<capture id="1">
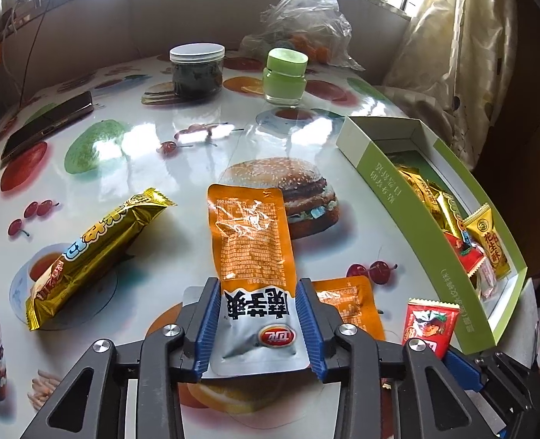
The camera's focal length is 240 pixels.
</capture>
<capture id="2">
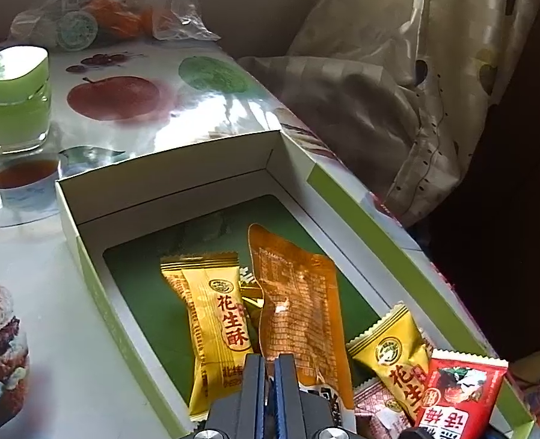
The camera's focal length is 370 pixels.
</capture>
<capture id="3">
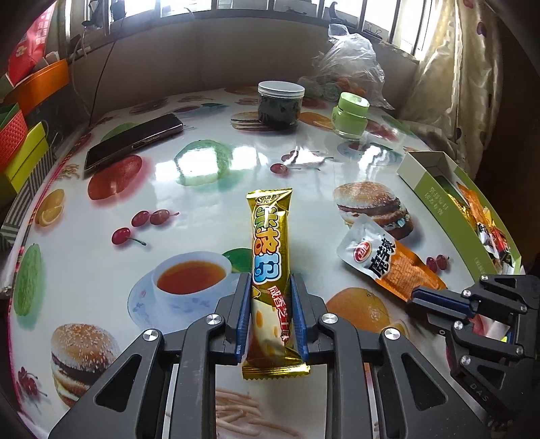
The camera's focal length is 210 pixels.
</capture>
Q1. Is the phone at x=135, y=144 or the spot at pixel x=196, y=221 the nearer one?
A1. The spot at pixel x=196, y=221

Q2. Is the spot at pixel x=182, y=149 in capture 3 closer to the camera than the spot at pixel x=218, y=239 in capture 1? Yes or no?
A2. No

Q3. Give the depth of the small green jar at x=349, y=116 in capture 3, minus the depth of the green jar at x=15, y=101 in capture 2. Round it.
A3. 0.07 m

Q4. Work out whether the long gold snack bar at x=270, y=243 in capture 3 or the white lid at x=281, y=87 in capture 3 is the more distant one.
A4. The white lid

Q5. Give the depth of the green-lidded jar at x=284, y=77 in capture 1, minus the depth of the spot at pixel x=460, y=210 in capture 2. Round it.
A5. -0.56 m

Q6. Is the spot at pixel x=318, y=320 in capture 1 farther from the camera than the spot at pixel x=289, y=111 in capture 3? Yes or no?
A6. No

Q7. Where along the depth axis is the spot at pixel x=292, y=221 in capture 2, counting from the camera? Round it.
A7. About 0.24 m

